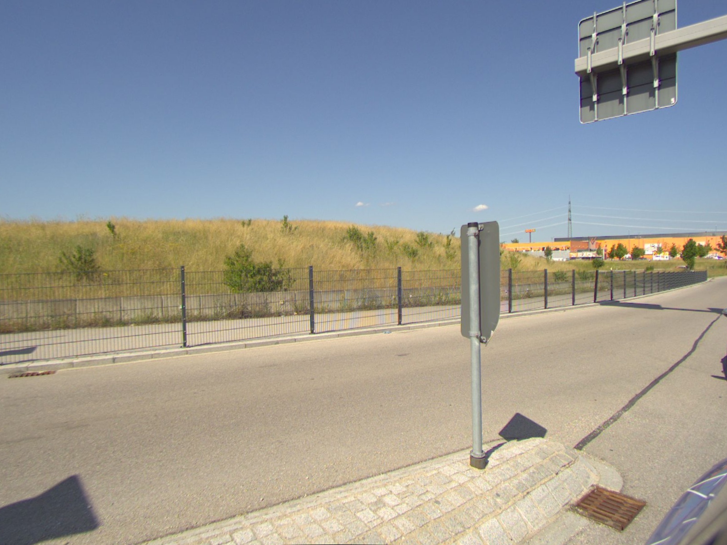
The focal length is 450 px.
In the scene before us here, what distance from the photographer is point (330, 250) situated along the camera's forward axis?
2421 cm

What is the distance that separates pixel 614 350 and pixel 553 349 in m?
1.06

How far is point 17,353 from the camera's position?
7.29 m

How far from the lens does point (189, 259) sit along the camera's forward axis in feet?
57.2

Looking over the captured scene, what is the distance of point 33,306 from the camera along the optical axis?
1045 centimetres

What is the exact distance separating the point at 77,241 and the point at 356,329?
1349cm

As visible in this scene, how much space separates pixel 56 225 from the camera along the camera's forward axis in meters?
21.4

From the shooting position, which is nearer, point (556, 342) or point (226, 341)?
point (226, 341)

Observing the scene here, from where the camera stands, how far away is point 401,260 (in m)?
27.8

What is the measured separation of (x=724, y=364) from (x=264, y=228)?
960 inches

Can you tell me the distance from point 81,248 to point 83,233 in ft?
11.7

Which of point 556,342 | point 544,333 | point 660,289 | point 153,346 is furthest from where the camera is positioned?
point 660,289

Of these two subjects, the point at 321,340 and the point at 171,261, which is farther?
the point at 171,261

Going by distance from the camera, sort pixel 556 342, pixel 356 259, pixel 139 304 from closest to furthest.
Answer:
pixel 556 342, pixel 139 304, pixel 356 259

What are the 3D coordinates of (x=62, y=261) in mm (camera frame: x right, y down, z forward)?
(-10095, -347, 14586)

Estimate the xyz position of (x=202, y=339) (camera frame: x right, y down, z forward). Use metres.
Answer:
(-3.17, 1.27, 8.75)

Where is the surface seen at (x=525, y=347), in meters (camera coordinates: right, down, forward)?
(2.97, 1.32, 8.48)

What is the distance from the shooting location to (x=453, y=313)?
14.4 meters

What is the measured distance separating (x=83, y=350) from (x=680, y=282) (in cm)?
4229

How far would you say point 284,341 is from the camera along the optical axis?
27.1 feet

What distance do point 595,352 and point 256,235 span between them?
1758cm

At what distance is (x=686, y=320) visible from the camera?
13.6 metres

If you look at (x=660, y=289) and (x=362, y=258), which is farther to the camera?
(x=660, y=289)
